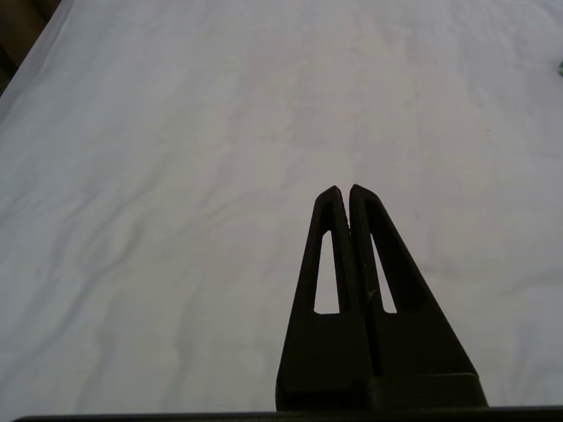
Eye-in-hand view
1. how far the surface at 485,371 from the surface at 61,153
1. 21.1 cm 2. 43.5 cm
2.
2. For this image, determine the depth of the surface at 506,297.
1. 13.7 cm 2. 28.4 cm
2.
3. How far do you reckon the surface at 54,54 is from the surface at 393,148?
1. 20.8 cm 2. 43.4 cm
2.
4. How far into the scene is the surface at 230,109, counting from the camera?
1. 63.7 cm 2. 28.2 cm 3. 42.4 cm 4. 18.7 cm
3.
